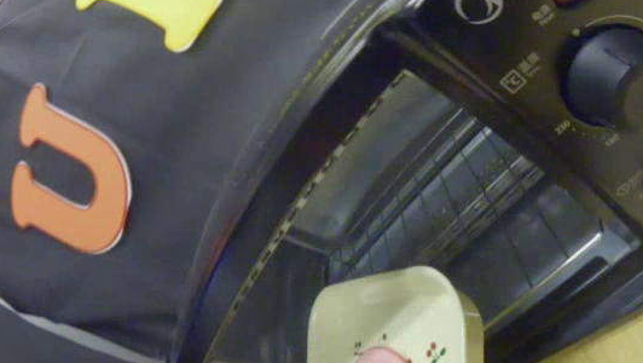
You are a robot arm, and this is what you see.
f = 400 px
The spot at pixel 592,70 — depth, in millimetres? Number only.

85

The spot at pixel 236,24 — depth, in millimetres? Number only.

488

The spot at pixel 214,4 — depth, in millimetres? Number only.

475

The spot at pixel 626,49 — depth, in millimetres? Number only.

78

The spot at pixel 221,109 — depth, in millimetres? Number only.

555

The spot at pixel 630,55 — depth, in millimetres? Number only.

76

